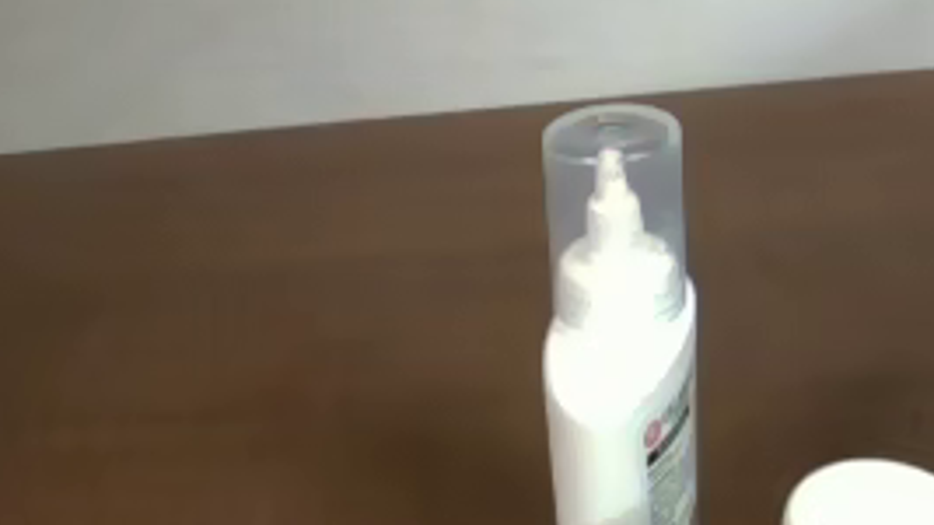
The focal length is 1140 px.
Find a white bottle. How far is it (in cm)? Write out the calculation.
Position in the image: (620, 341)
Edges: (547, 414), (690, 411)
Apparent size = √((690 − 547)² + (414 − 411)²) = 143 px
Real size ≈ 3.3 cm
Distance = focal length × real size ÷ apparent size = 1140 × 3.3 ÷ 143 = 26.3 cm
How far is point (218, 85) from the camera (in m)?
0.67
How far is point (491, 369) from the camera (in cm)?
42.5
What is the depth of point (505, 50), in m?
0.63
